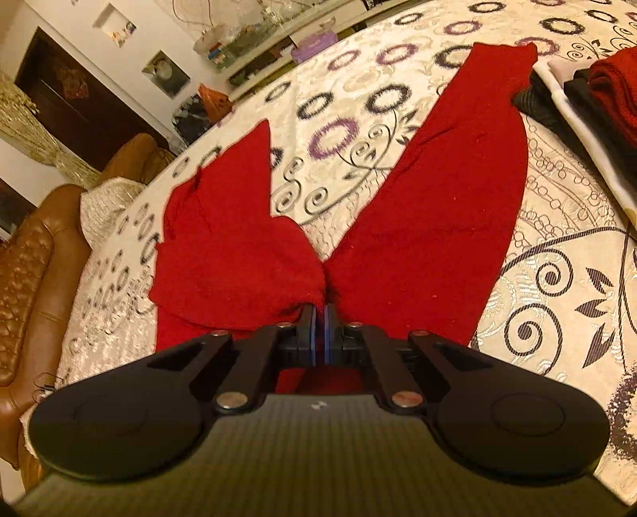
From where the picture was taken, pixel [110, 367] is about 14.8 inches away.
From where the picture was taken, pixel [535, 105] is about 6.9 inches away.
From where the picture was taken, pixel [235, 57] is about 61.1 inches away.
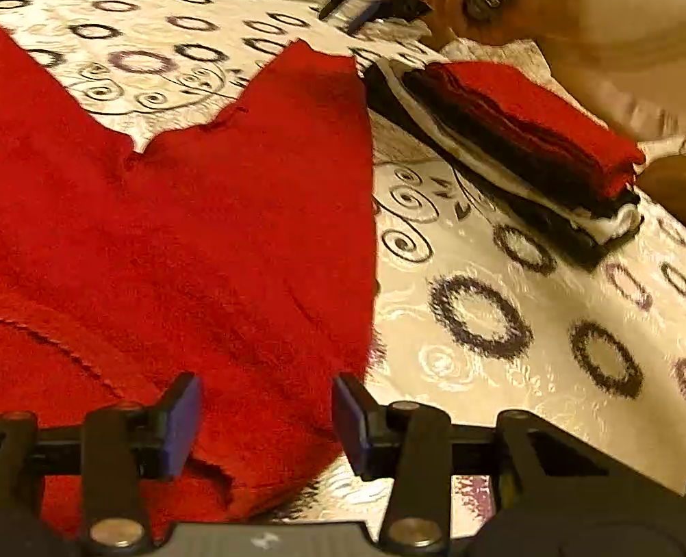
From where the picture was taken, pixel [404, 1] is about 16.2 inches away.
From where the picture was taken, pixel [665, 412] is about 11.4 inches away.
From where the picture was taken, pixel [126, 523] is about 2.3 inches away.
